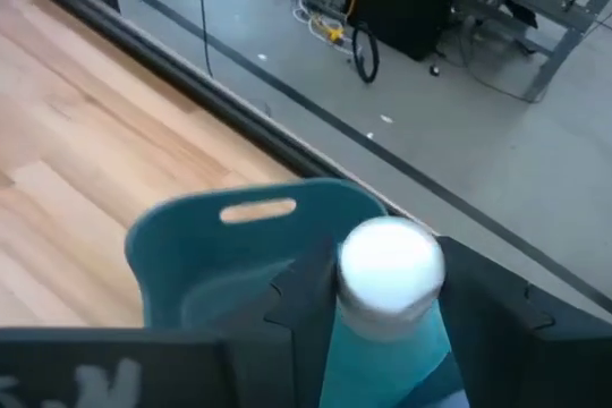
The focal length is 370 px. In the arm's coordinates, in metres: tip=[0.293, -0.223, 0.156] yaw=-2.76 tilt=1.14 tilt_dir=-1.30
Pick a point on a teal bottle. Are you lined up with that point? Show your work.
Teal bottle: pixel (387, 272)
Spot straight below the gripper: (391, 268)
Gap right in the picture ≈ -0.006 m
Gap up in the picture ≈ -0.012 m
Picture right, in the arm's axes = (cos(yaw), sin(yaw)) = (cos(-2.76), sin(-2.76)) = (-0.928, -0.372)
Picture up, in the arm's axes = (-sin(yaw), cos(yaw)) = (0.372, -0.928)
Move = gap right · picture right + gap up · picture up = -0.006 · (-0.928, -0.372) + (-0.012) · (0.372, -0.928) = (0.001, 0.013) m
New position = tip + move = (0.293, -0.223) + (0.001, 0.013) = (0.294, -0.210) m
Distance to move = √(0.001² + 0.013²) = 0.013 m
Lined up (within 0.02 m)? 0.013 < 0.02, so yes
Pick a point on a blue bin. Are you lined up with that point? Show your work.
Blue bin: pixel (190, 245)
Spot straight below the gripper: (391, 268)
Gap right in the picture ≈ -0.088 m
Gap up in the picture ≈ 0.076 m
Picture right, in the arm's axes = (cos(yaw), sin(yaw)) = (cos(-2.76), sin(-2.76)) = (-0.928, -0.372)
Picture up, in the arm's axes = (-sin(yaw), cos(yaw)) = (0.372, -0.928)
Move = gap right · picture right + gap up · picture up = -0.088 · (-0.928, -0.372) + 0.076 · (0.372, -0.928) = (0.110, -0.038) m
New position = tip + move = (0.293, -0.223) + (0.110, -0.038) = (0.403, -0.261) m
Distance to move = √(0.110² + (-0.038)²) = 0.116 m
Lined up (within 0.02 m)? 0.116 ≥ 0.02, so no
